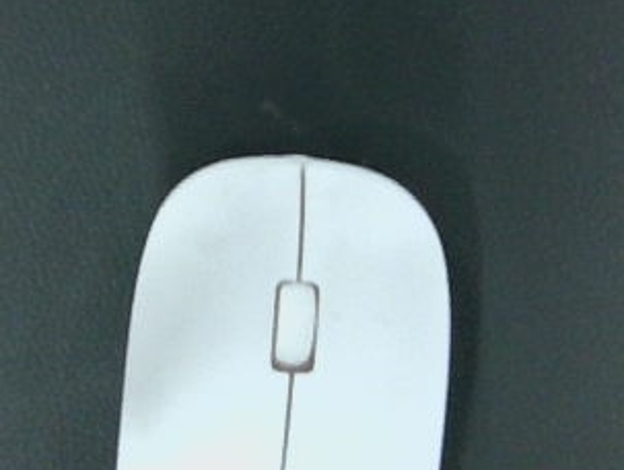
From the lens, the spot at pixel x=93, y=273 is about 18.3 cm away.
The image puts the spot at pixel x=99, y=163 at a depth of 17.7 cm.
A string stretched from the spot at pixel x=99, y=256 to the spot at pixel x=93, y=273 would measure 0.4 cm.
Taking depth into account, the spot at pixel x=515, y=357 and the spot at pixel x=141, y=38 are 9.8 cm apart.
The camera sees the spot at pixel x=431, y=396 at a depth of 17.7 cm.
Comparing the spot at pixel x=515, y=357 and the spot at pixel x=141, y=38, the smaller distance from the camera belongs to the spot at pixel x=141, y=38.
A string stretched from the spot at pixel x=449, y=266 to the spot at pixel x=431, y=396 would measure 2.8 cm.
The camera is separated from the spot at pixel x=449, y=266 by 19.1 cm.
